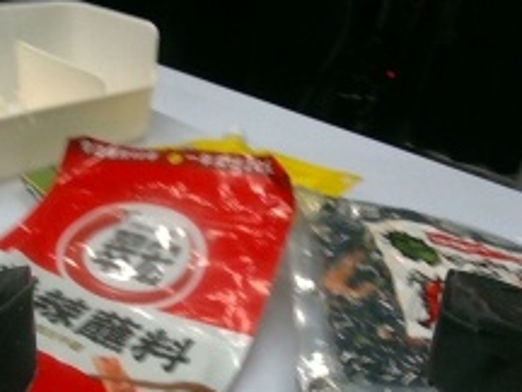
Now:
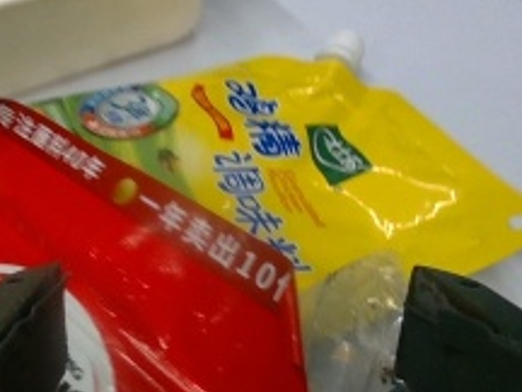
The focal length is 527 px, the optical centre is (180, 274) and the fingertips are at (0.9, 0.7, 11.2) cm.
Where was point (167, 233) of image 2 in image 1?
[206, 167]
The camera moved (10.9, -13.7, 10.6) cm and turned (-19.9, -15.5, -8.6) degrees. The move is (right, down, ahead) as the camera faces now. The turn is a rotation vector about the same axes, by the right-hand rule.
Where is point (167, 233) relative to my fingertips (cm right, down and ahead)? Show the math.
Same point in image 1: (206, 167)
Lens distortion: small
Corrected for the turn = (206, 167) rotated by (19.9, 15.5, 8.6) degrees = (407, -43)
Parallax in y = -43 - 233 = -276 px
Pixels from centre = -43 - 274 = -317 px
Depth = (focal length * move down - pixels from centre * move ahead) / parallax = (527 * (-13.7) - (-317) * 10.6) / (-276) = (-7219.9 - (-3360.2)) / (-276) = -3859.7 / (-276) = 14.0 cm
Right of the camera = (x - centre x) * depth / focal length = (167 - 180) * 14.0 / 527 = -0.3 cm
Down from the camera = (y - centre y) * depth / focal length = (233 - 274) * 14.0 / 527 = -1.1 cm
From the fingertips = (right, down, depth) - fingertips = (-0.3, -1.1, 14.0) - (0.9, 0.7, 11.2) = (-1.2, -1.8, 2.8) cm
If I closed now, would that point be between the fingertips? no
